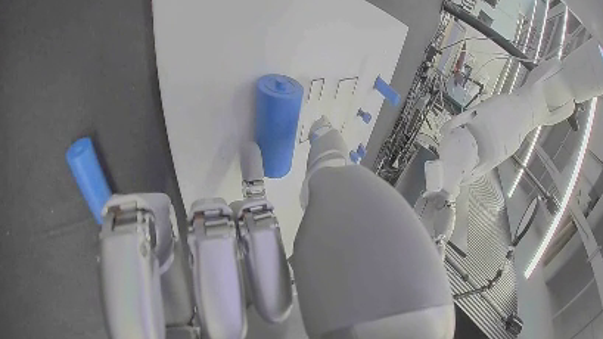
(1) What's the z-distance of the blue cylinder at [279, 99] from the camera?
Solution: about 120 mm
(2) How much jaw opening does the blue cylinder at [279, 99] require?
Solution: about 29 mm
